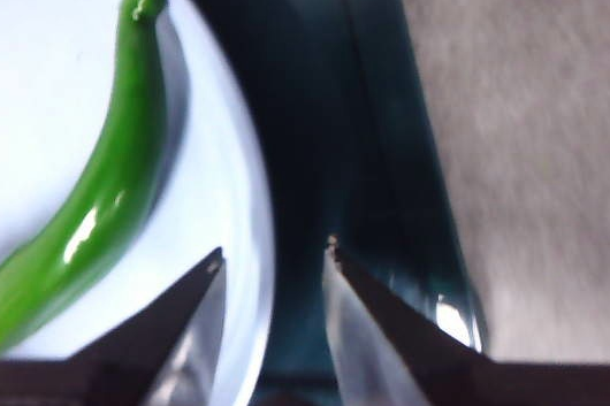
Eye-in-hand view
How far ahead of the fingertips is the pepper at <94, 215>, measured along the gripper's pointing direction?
approx. 1.1 inches
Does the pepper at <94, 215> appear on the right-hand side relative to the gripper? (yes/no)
no
